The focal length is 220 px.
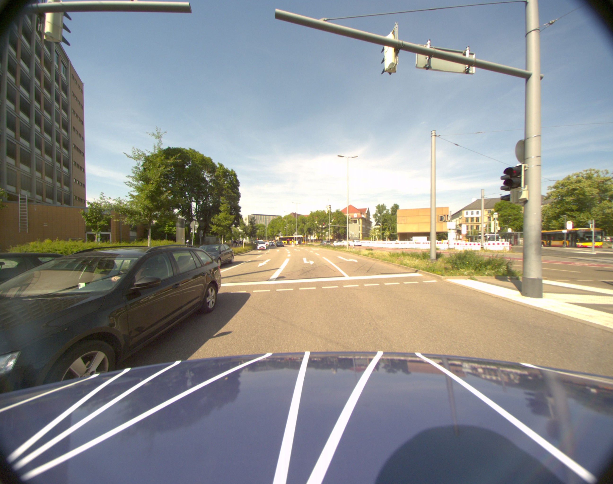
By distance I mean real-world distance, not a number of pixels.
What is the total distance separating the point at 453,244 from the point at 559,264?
12.7 m

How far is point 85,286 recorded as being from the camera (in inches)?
135

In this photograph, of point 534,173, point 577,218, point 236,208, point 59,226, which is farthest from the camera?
point 577,218

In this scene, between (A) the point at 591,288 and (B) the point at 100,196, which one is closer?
(A) the point at 591,288

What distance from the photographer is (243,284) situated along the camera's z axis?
27.0ft

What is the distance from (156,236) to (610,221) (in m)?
108

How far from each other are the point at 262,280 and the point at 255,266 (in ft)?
16.2

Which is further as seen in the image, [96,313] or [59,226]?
[59,226]

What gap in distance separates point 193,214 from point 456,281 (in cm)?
4096

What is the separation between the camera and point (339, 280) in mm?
8550

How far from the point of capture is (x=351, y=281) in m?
8.24

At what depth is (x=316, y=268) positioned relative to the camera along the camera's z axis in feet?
40.4

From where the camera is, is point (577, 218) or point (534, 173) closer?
point (534, 173)

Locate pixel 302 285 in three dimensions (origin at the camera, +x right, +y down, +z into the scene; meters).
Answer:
(-0.18, 1.48, 7.85)

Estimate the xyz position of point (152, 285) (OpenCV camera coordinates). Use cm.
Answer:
(-249, 66, 345)

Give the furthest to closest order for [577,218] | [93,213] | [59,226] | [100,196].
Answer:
[577,218], [59,226], [93,213], [100,196]

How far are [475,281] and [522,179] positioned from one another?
3850mm

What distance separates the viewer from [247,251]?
1281 inches

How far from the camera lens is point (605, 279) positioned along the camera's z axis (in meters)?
8.38

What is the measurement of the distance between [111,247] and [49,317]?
22.9 meters

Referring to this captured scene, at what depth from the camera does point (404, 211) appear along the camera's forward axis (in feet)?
143

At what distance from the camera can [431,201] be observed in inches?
445

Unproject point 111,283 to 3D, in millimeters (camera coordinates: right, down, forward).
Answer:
(-3133, 617, 3433)
